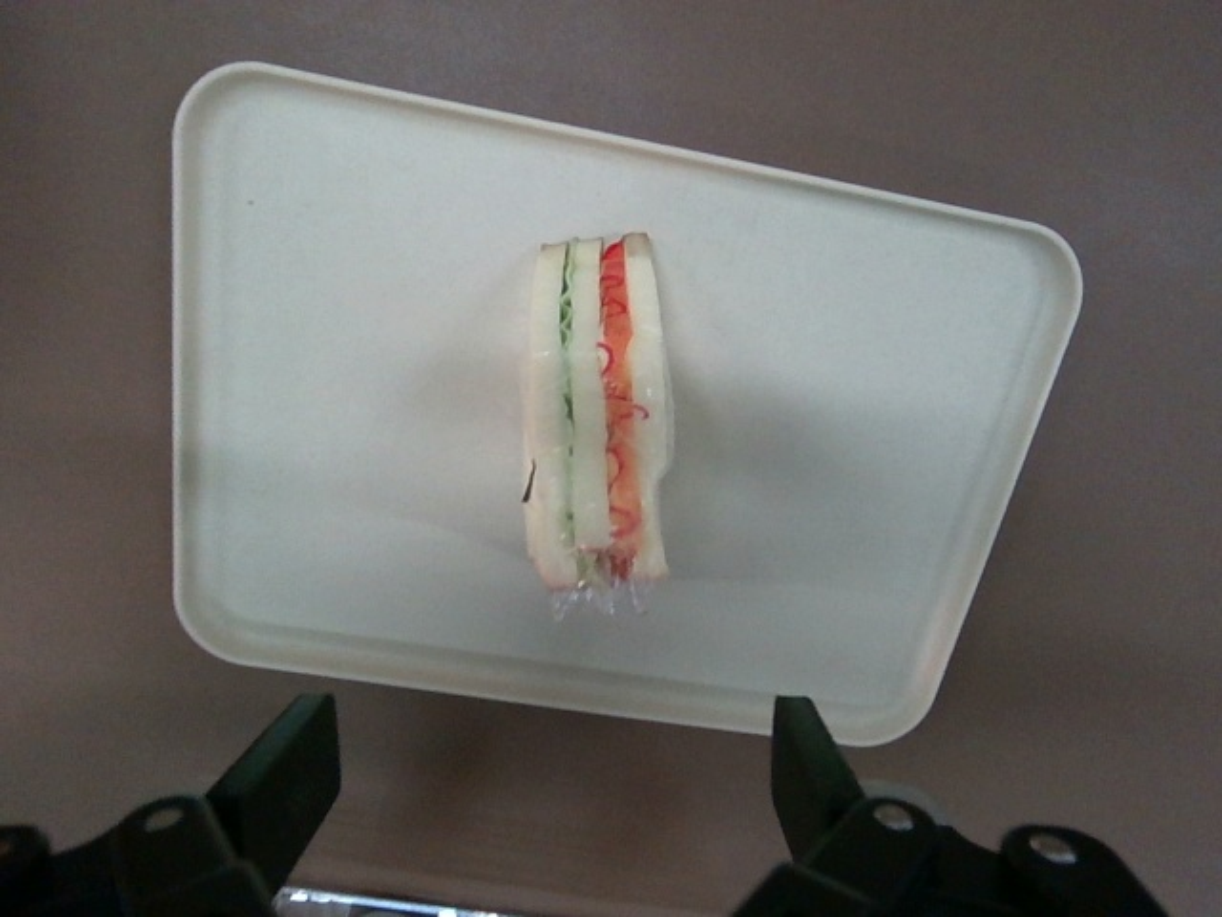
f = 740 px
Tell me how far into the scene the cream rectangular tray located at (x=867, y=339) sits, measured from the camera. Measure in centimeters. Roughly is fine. Roughly 33 cm from the viewpoint.
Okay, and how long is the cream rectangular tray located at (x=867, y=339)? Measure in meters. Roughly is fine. About 0.38 m, I think.
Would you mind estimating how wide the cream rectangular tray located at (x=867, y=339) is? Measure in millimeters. I'd put it at 270 mm.
